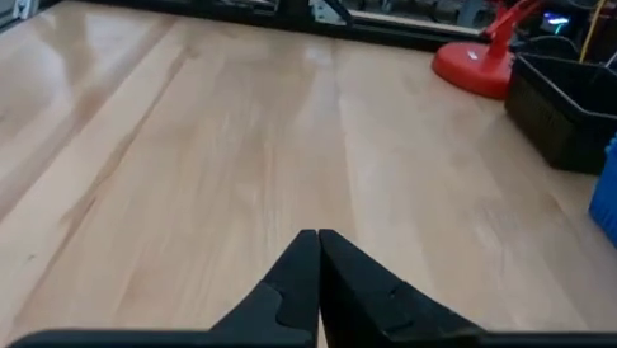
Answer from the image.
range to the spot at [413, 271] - 27.8 cm.
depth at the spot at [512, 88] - 50.0 cm.
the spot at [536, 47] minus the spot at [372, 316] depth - 58.7 cm.
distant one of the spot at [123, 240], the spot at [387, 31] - The spot at [387, 31].
